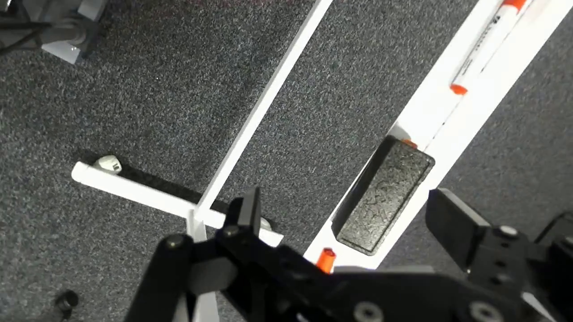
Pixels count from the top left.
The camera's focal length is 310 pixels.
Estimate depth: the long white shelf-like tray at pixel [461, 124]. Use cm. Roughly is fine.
~35 centimetres
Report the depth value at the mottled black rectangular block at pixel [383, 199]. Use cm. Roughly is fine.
~32 centimetres
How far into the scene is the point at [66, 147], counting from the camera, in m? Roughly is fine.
~0.95 metres
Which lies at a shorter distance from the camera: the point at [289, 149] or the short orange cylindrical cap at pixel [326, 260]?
the short orange cylindrical cap at pixel [326, 260]
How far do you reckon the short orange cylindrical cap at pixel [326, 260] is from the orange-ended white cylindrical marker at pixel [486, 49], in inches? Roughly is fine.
~11 inches
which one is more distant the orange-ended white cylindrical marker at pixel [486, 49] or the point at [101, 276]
the point at [101, 276]
